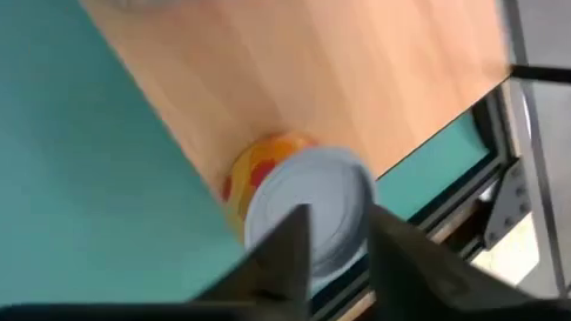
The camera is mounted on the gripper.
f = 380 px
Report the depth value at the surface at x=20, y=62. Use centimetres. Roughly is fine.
About 17 centimetres.
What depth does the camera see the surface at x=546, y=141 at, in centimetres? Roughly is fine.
Approximately 173 centimetres.
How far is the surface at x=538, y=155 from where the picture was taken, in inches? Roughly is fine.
Around 68 inches.
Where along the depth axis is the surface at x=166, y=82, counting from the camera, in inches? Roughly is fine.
6 inches, roughly.
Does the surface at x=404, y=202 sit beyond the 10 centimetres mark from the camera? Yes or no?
yes
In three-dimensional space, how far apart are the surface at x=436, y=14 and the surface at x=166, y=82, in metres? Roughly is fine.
Around 0.14 metres.
